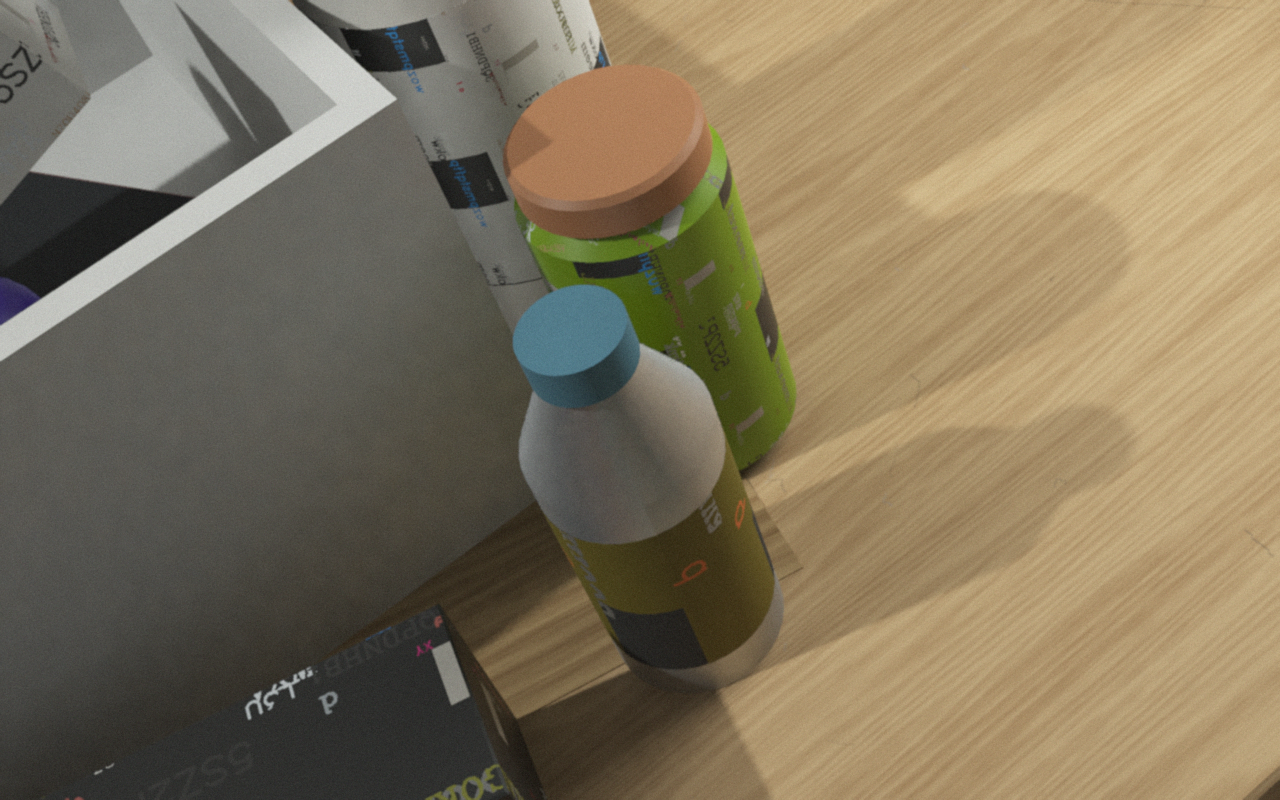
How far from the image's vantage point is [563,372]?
1.320 feet

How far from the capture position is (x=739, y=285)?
0.490 m

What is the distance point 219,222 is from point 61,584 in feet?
0.388

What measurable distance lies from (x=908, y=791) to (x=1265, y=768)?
95 millimetres

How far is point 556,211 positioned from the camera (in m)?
0.452

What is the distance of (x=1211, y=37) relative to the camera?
616 millimetres

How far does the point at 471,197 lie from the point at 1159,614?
252mm

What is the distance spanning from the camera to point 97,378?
0.433 meters

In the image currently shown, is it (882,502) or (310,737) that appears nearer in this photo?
(310,737)

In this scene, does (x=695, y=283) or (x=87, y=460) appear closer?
(x=87, y=460)

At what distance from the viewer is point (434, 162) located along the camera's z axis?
0.530 metres

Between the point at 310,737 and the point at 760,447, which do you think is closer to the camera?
the point at 310,737

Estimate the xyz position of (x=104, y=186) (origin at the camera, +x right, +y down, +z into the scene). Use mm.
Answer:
(-237, -94, 722)

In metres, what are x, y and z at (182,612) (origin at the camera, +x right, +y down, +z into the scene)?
(-0.139, 0.065, 0.496)

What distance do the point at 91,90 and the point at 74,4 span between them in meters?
0.044

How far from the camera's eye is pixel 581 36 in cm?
52.7

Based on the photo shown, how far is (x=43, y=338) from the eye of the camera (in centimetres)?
41.7
